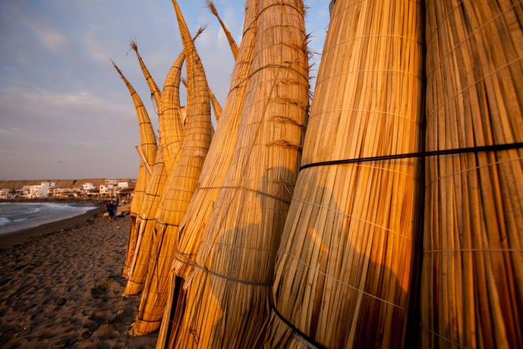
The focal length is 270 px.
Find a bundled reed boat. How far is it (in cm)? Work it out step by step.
Location: (142, 172)
Edge pixels: (116, 66), (126, 276)
Apparent size = √((126 - 116)² + (276 - 66)²) = 210 px
True size ≈ 379.5 cm
Distance from the camera = focal length × true size / apparent size = 270 × 379.5 / 210 = 487.9 cm
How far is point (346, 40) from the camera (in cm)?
156.8
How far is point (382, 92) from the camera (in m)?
1.478
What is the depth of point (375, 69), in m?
1.495
